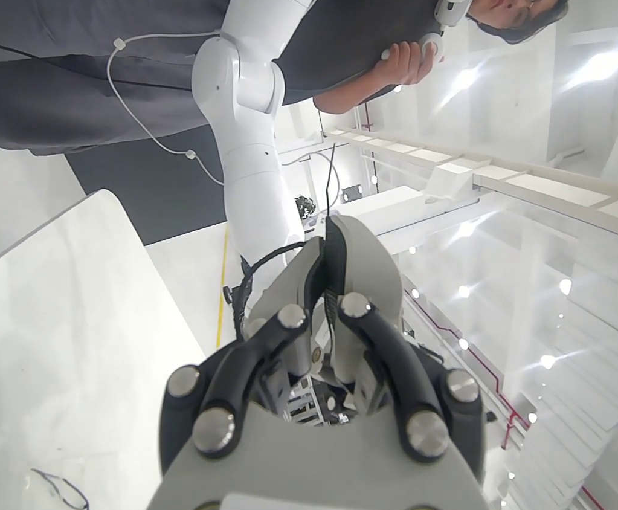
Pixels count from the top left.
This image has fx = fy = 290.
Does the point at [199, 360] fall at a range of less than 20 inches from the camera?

No

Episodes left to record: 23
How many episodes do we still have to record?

23 episodes

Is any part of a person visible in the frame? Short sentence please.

Yes, part of a person is visible at the top.

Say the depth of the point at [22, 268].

About 13.4 inches

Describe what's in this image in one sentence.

A wrist-camera view of a grey and black gripper with a white robot arm behind it, a person in dark clothes at the top, a white surface on the left and a bright white ceiling with lights on the right.

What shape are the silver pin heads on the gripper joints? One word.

Round

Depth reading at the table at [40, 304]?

About 14.0 inches

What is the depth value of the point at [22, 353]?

About 12.2 inches

